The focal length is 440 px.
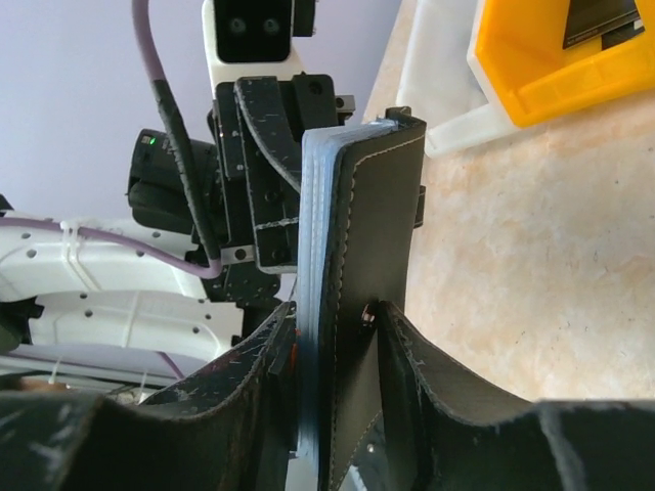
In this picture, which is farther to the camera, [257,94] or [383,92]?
[383,92]

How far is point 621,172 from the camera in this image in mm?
270

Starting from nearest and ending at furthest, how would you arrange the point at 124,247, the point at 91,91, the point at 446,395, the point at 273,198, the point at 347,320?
the point at 446,395, the point at 347,320, the point at 273,198, the point at 124,247, the point at 91,91

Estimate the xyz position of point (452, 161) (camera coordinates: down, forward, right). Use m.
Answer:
(-0.088, 0.454, 0.131)

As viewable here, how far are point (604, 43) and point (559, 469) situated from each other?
36.0 cm

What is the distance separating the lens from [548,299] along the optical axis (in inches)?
11.82

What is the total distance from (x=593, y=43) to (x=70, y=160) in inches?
27.52

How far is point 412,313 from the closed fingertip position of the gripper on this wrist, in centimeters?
32.3

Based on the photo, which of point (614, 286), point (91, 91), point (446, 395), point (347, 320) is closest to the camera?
point (446, 395)

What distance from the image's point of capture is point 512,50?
0.316m

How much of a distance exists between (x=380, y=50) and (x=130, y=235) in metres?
0.577

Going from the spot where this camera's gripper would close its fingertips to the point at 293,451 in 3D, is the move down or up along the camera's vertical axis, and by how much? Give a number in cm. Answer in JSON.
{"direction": "down", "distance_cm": 3.3}

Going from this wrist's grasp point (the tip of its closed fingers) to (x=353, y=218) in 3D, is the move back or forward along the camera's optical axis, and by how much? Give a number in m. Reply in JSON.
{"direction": "back", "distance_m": 0.040}

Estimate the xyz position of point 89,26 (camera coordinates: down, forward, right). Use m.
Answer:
(-0.317, 0.652, -0.342)

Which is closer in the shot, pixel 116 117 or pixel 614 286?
pixel 614 286

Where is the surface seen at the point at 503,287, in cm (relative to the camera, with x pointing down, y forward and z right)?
(3.4, 34.4, 14.0)

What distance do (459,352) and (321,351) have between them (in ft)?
0.971

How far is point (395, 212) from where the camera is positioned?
0.424ft

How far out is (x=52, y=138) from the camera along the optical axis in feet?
2.229

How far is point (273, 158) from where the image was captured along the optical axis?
0.205 m

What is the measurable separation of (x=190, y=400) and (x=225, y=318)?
0.418 m

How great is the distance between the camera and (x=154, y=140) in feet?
0.978

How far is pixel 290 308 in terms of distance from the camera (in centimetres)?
13.2

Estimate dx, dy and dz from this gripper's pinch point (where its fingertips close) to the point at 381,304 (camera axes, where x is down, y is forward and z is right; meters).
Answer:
(-0.003, -0.013, 0.013)

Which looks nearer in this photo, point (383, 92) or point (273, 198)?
point (273, 198)

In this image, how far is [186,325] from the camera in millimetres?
461

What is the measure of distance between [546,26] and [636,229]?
0.176 metres
